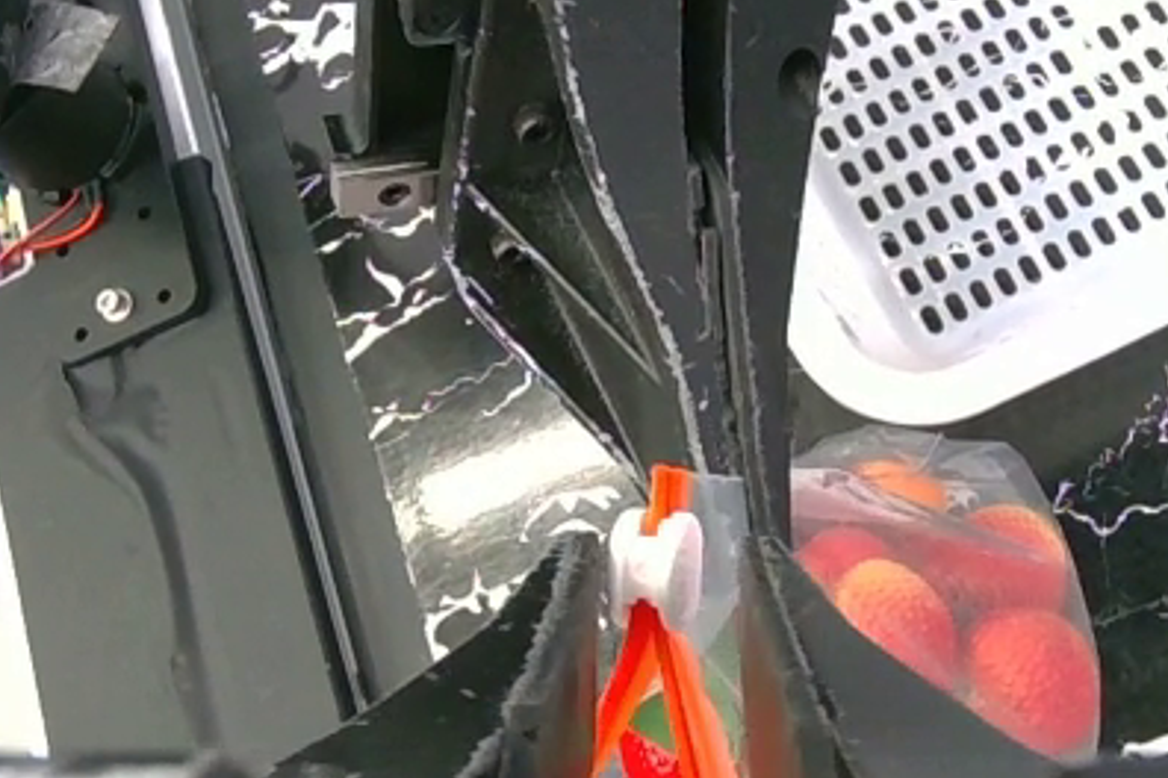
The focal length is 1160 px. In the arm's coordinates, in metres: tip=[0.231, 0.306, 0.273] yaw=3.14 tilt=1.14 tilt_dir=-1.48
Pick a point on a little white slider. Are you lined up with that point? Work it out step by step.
Little white slider: pixel (659, 549)
Going straight down, the gripper lands at: (822, 653)
Error right in the image ≈ 0.000 m
Error up in the image ≈ 0.001 m
Image right, in the arm's axes = (cos(yaw), sin(yaw)) = (cos(3.14), sin(3.14)) = (-1.000, 0.002)
Image up, in the arm's axes = (-sin(yaw), cos(yaw)) = (-0.002, -1.000)
Move = error right × image right + error up × image up = 0.000 × (-1.000, 0.002) + 0.001 × (-0.002, -1.000) = (0.000, -0.001) m
Target = tip + move = (0.231, 0.306) + (0.000, -0.001) = (0.231, 0.305) m
Distance to move = √(0.000² + (-0.001)²) = 0.001 m
Lined up (within 0.02 m)? 0.001 < 0.02, so yes
